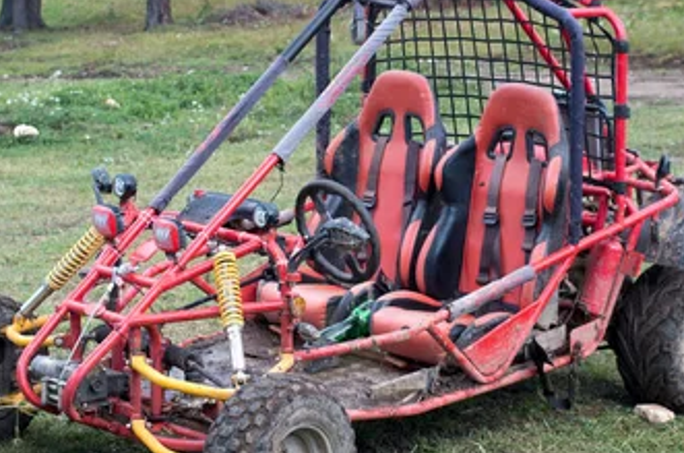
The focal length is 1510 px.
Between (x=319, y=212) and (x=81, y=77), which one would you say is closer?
(x=319, y=212)

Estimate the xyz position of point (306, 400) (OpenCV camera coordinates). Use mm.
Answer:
(-131, 649, 5647)

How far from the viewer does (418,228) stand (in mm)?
7366

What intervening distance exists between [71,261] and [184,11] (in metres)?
26.3

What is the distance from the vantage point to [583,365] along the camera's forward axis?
829cm

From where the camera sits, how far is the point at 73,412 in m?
5.98

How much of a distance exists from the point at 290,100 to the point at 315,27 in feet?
36.1

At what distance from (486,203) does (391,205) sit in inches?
20.8

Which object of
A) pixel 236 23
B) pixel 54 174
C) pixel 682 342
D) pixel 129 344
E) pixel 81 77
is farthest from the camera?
pixel 236 23

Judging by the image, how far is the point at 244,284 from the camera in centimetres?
702

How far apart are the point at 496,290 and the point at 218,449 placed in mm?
1762

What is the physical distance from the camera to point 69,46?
91.4ft

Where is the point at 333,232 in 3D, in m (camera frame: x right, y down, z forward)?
(-0.03, 0.03, 6.32)

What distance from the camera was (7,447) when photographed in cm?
674

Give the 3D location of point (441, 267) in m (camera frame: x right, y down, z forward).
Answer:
(0.48, 0.20, 7.26)

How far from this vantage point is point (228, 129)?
21.9ft

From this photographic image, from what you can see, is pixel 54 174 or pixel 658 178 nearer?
pixel 658 178

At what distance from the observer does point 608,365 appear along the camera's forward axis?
8.29 meters

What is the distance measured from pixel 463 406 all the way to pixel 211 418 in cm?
164

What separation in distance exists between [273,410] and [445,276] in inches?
76.8

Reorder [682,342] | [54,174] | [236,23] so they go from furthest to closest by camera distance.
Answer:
[236,23] > [54,174] > [682,342]

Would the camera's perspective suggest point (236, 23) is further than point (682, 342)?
Yes

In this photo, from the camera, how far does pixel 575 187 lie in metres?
6.96
